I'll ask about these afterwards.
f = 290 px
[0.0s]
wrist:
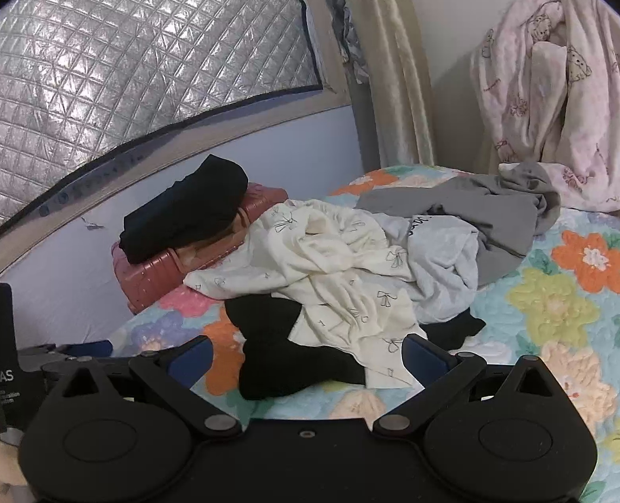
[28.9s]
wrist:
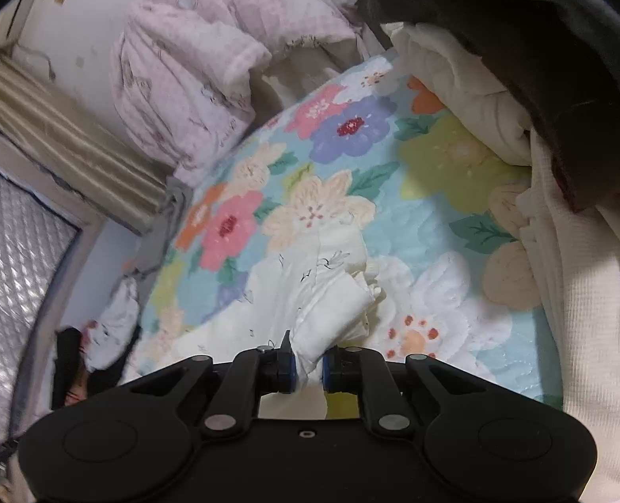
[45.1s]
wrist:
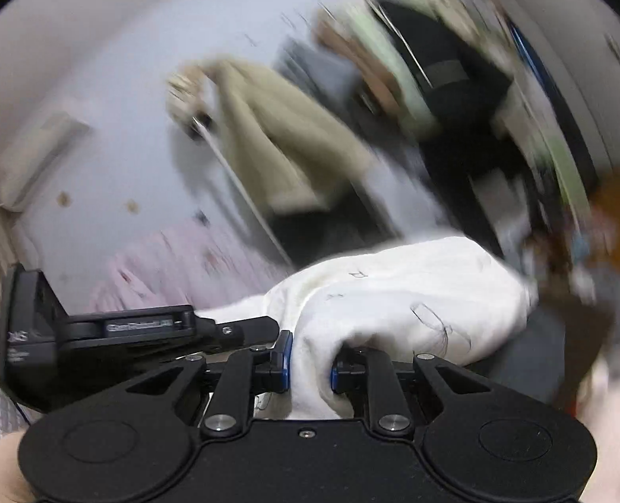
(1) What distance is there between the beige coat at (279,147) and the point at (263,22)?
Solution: 82.2 cm
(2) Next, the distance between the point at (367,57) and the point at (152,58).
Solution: 107.5 cm
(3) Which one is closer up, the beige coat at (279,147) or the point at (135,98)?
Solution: the beige coat at (279,147)
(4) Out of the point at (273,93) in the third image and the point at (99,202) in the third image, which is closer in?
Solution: the point at (273,93) in the third image
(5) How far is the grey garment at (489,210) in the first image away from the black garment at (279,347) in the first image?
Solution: 39.7 cm
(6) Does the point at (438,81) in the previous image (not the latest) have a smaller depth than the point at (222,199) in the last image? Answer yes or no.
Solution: yes
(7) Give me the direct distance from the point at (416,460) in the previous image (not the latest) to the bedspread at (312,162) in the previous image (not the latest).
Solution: 42.4 cm
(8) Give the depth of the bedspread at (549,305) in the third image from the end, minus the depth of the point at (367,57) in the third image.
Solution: -49.5 cm
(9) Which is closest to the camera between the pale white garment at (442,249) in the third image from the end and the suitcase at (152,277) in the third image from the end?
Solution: the pale white garment
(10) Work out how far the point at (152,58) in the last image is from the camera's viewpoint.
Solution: 109.3 cm
